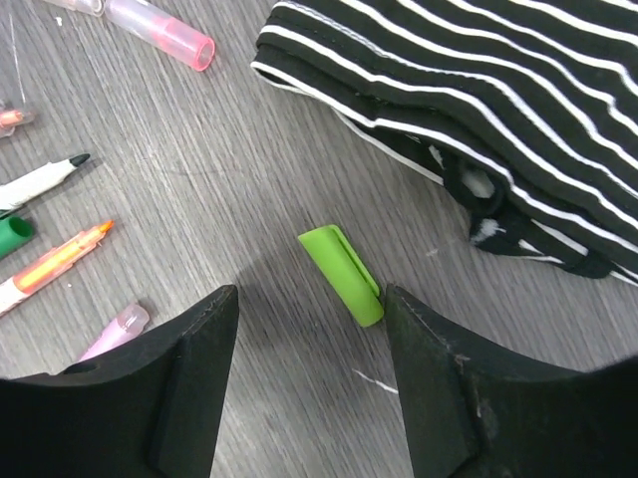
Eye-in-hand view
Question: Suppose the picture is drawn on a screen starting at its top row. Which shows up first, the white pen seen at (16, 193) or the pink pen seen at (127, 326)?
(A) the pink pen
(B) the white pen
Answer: B

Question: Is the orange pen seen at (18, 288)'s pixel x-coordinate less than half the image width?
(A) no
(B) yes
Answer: B

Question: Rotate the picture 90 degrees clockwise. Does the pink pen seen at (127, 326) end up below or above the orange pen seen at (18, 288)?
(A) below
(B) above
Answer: A

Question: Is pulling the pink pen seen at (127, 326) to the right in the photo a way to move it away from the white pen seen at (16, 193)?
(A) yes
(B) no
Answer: A

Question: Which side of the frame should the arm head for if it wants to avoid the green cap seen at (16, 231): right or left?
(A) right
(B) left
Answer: A

